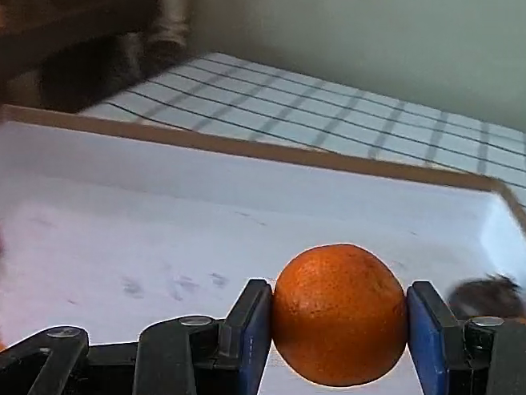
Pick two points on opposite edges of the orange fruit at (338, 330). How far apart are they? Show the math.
Real size: about 3.4 cm
Edge pixels: (338, 244), (338, 385)
Apparent size = 385 - 244 = 141 px
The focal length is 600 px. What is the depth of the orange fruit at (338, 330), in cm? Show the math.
Distance = focal length * real size / apparent size = 600 * 3.4 / 141 = 14.5 cm
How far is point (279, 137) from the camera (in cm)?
51.1
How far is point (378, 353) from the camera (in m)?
0.13
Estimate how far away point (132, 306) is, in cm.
27.2
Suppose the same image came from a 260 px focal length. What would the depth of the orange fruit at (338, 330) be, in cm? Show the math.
Distance = focal length * real size / apparent size = 260 * 3.4 / 141 = 6.3 cm
